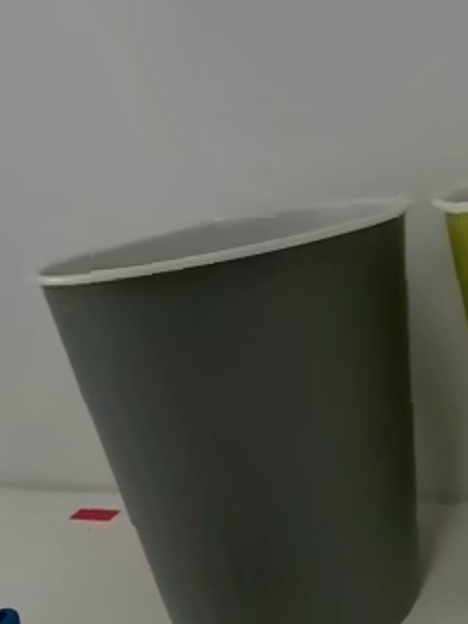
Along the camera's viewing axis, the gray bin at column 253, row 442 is 13.8 inches out.
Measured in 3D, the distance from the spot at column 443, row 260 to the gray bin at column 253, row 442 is 8.1 inches.
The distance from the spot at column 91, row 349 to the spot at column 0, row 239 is 13.3 inches.
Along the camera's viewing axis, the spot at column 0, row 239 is 26.3 inches out.
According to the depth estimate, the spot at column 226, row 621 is 15.5 inches from the camera.
